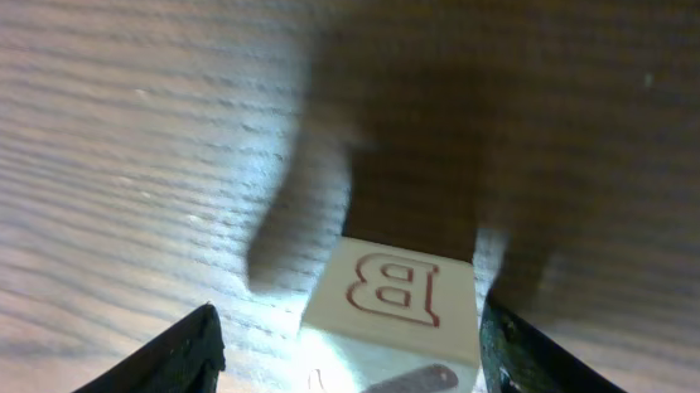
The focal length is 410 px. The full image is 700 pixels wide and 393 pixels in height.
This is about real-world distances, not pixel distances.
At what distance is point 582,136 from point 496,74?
1.9 centimetres

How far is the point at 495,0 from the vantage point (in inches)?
2.68

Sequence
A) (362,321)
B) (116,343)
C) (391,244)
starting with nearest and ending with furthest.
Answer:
1. (362,321)
2. (391,244)
3. (116,343)

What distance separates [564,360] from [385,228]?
0.04 metres

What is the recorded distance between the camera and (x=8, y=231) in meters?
0.12

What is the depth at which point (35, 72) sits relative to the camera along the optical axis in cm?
9.3

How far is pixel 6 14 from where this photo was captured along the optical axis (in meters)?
0.09

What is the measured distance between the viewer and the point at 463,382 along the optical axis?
6.8 cm

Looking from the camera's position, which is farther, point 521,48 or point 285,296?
point 285,296

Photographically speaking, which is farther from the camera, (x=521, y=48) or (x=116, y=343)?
(x=116, y=343)

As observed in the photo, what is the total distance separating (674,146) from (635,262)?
0.02 meters

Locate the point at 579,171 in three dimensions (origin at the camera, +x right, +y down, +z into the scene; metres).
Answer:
(0.043, -0.005, 0.076)

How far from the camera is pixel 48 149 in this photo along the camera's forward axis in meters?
0.10

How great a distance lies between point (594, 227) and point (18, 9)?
5.09 inches

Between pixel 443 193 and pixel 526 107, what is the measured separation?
0.074ft

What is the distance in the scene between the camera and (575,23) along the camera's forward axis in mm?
67

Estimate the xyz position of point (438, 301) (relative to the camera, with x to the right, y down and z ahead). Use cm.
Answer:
(1.7, 2.0, 7.7)

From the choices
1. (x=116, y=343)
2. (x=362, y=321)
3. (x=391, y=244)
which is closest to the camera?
(x=362, y=321)

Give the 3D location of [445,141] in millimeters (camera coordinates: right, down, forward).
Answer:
(19, -11, 80)

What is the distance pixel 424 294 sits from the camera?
0.08 m

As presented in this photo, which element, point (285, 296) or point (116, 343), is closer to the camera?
point (285, 296)

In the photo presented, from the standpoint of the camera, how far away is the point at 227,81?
84mm
